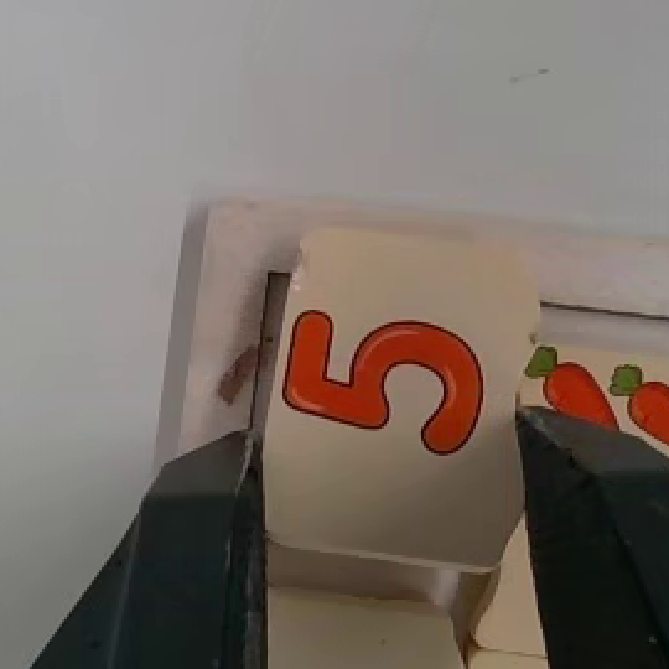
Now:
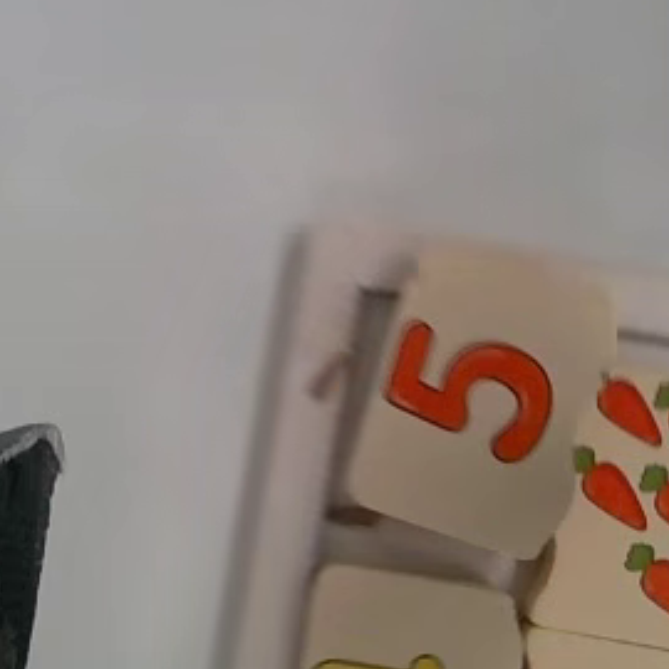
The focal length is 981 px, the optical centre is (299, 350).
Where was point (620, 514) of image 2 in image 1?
hidden
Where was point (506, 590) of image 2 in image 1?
[447, 611]
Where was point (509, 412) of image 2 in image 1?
[435, 399]
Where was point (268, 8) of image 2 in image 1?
out of view
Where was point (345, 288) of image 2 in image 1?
[248, 272]
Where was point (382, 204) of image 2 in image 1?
[291, 173]
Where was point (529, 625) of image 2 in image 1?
[474, 648]
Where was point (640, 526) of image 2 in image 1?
hidden
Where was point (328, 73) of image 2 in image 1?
[222, 24]
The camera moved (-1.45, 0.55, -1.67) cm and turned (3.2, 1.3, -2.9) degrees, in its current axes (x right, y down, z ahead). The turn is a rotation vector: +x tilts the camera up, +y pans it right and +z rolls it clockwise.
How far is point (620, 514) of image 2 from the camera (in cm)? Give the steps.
Same point in image 1: hidden, so can't triangulate
Depth by eye ≈ 12.8 cm
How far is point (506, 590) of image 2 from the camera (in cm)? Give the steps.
Same point in image 1: (447, 611)
Lens distortion: small
With the camera's turn undone = (447, 611) rotated by (-3.2, -1.3, 2.9) degrees = (412, 676)
Disparity in x = 412 − 506 = -94 px
Pixels from centre = 412 − 299 = 113 px
Depth = (focal length × move right − pixels from centre × move ahead) / disparity = (981 × (-1.45) − 113 × (-1.67)) / (-94) = (-1422.45 − (-188.71)) / (-94) = -1233.74 / (-94) = 13.1 cm
